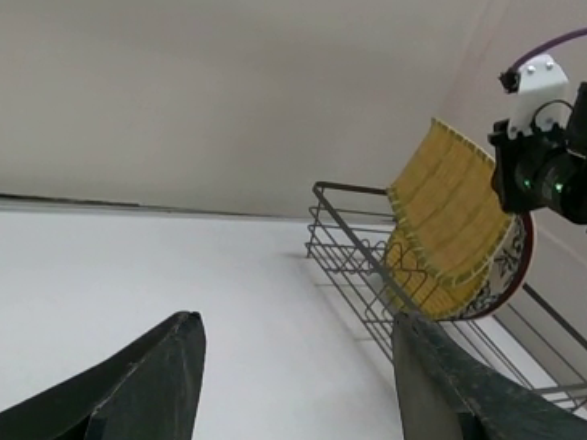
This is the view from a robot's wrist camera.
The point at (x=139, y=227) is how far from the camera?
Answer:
Approx. 0.814 m.
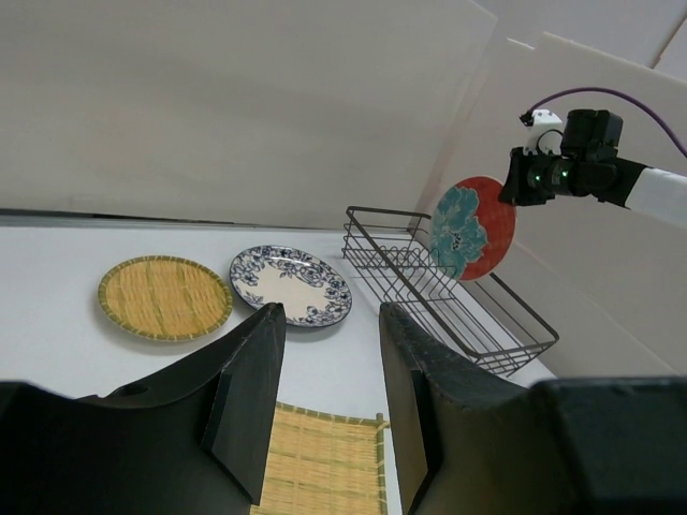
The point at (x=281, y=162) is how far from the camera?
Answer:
Approx. 0.845 m.
